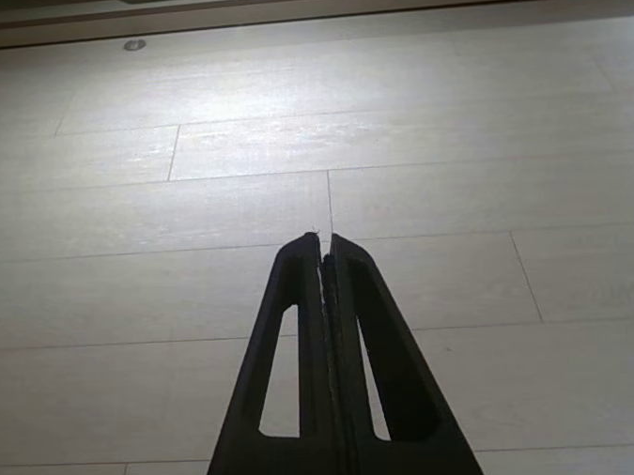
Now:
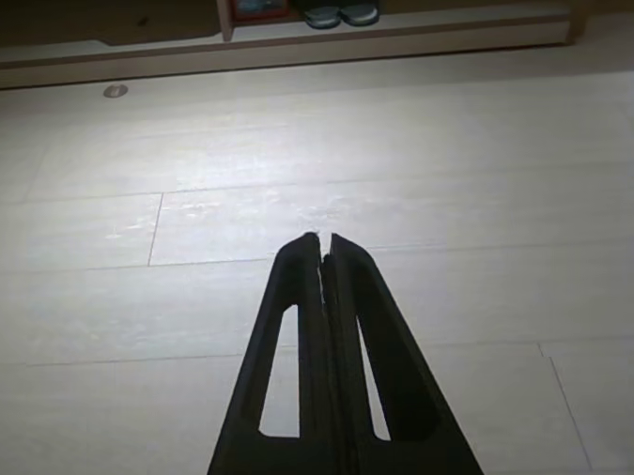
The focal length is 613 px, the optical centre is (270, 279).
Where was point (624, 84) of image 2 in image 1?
[593, 30]
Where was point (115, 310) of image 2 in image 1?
[140, 215]
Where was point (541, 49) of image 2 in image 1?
[520, 2]
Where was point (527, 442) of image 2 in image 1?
[490, 304]
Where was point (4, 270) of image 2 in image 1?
[42, 188]
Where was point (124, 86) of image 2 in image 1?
[142, 41]
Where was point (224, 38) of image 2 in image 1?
out of view
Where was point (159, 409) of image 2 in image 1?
[180, 288]
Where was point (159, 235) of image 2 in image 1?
[177, 157]
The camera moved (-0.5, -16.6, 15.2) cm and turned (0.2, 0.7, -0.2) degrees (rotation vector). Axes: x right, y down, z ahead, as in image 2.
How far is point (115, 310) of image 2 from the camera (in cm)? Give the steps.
Same point in image 1: (140, 215)
Lens distortion: small
With the camera's turn undone = (140, 215) rotated by (-0.2, -0.7, 0.2) degrees = (132, 217)
Disparity in y = 217 - 310 = -93 px
Pixels from centre = 217 - 279 = -62 px
Depth = (focal length * move down - pixels from centre * move ahead) / disparity = (613 * (-16.6) - (-62) * 15.2) / (-93) = (-10175.8 - (-942.4)) / (-93) = -9233.4 / (-93) = 99.3 cm
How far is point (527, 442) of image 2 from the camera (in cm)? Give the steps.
Same point in image 1: (490, 304)
Lens distortion: small
With the camera's turn undone = (490, 304) rotated by (-0.2, -0.7, 0.2) degrees = (482, 307)
Disparity in y = 307 - 442 = -135 px
Pixels from centre = 307 - 279 = 28 px
Depth = (focal length * move down - pixels from centre * move ahead) / disparity = (613 * (-16.6) - 28 * 15.2) / (-135) = (-10175.8 - 425.6) / (-135) = -10601.4 / (-135) = 78.5 cm
